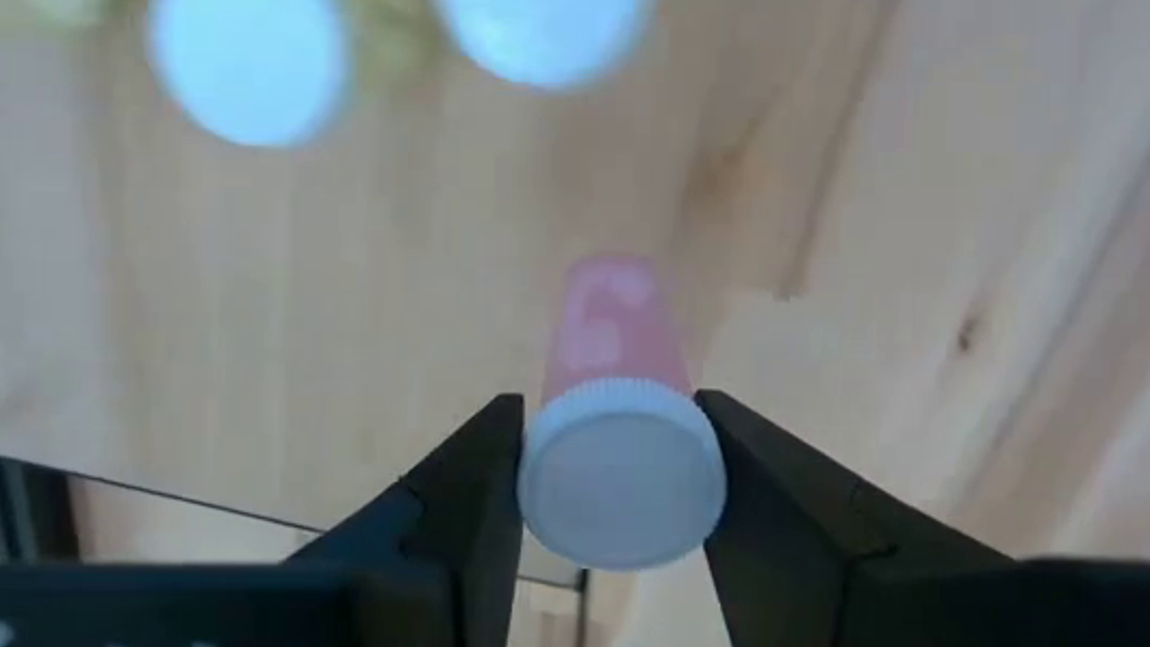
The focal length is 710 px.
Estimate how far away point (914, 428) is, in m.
0.224
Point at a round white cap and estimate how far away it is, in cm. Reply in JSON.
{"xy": [248, 27], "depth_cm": 9.4}
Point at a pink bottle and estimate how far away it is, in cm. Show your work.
Location: (623, 476)
Endpoints: (545, 398), (715, 432)
Apparent size = √((715 - 545)² + (432 - 398)²) = 173 px
Actual size ≈ 2.1 cm
Distance from the camera = focal length × actual size / apparent size = 710 × 2.1 / 173 = 8.6 cm
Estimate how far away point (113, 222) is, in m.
0.171
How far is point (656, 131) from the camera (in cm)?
15.1
